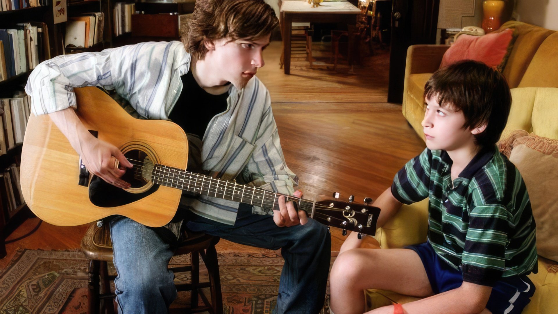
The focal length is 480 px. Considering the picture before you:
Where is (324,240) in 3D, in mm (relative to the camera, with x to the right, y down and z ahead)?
(139, 252, 1461)

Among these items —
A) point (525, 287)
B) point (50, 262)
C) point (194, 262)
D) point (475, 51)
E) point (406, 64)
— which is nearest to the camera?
point (525, 287)

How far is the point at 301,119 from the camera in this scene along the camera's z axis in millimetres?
4301

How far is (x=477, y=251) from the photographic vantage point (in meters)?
1.16

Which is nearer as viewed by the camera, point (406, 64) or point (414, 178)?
point (414, 178)

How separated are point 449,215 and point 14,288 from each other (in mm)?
1707

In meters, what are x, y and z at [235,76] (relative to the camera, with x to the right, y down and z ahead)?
(-0.12, -0.23, 1.37)

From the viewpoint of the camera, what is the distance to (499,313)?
1.25 m

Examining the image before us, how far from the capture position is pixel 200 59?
4.77 ft

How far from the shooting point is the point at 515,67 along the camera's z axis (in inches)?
125

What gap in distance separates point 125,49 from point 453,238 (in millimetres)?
1087

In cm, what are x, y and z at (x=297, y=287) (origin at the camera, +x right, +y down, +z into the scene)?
(6, 39, 145)

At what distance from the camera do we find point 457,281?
129 cm

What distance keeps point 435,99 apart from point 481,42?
237cm

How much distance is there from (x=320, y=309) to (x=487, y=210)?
60 centimetres

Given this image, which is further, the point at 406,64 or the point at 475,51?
the point at 406,64

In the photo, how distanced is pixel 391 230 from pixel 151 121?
79 cm

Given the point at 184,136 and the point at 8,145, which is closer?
the point at 184,136

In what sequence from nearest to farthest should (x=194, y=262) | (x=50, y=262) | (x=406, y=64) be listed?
(x=194, y=262) → (x=50, y=262) → (x=406, y=64)

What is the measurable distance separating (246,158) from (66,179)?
0.53 meters

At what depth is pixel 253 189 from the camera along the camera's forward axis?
1330mm

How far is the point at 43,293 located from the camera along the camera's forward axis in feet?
6.31

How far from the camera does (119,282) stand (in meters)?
1.27
